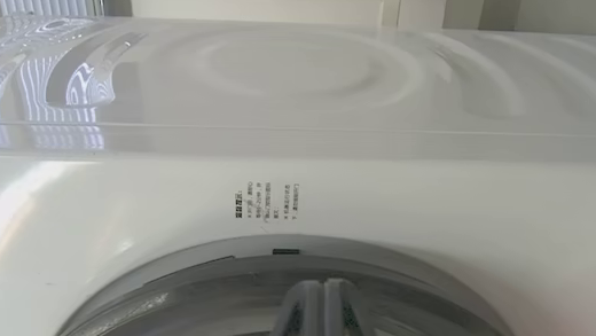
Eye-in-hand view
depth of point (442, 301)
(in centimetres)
~36.8 cm.

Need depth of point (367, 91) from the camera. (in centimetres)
~46.0 cm.

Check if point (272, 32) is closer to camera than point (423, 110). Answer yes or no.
No.

